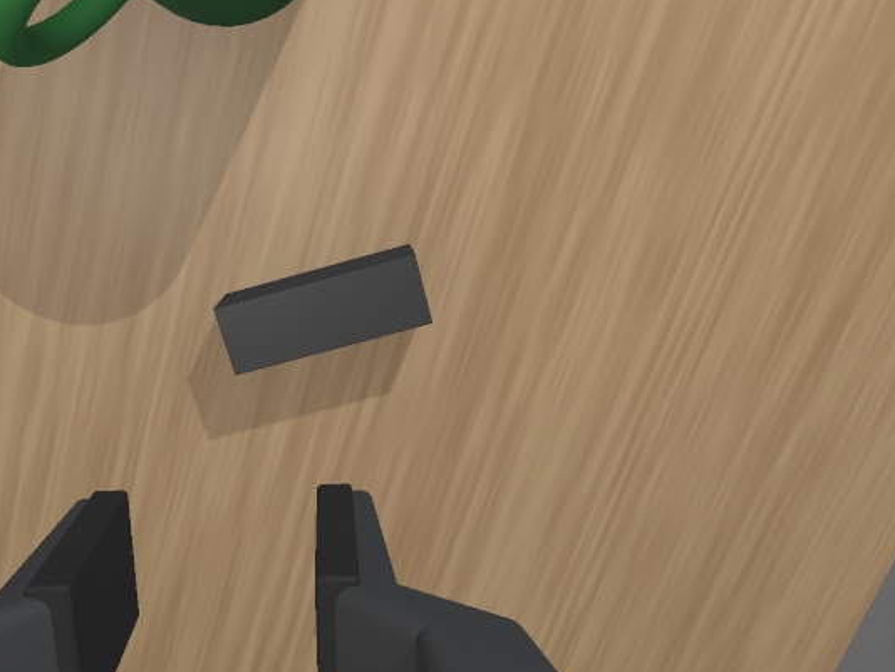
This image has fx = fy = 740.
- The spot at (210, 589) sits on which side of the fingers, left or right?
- left
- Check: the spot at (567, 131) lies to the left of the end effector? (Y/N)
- N
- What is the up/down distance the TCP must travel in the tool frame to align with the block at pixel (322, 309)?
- up by 23 mm
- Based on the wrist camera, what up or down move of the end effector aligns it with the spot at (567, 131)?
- up by 77 mm
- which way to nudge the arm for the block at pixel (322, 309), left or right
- right
